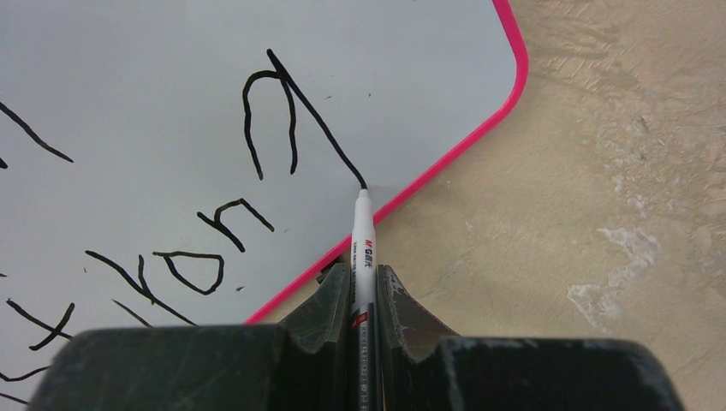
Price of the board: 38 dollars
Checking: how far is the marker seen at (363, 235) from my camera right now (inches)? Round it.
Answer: It's 6 inches away.
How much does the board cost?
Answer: The board costs 38 dollars.
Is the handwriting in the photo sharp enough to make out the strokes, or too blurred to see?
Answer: Sharp enough to make out
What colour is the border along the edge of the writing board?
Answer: Pink
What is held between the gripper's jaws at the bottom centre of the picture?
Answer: A marker pen
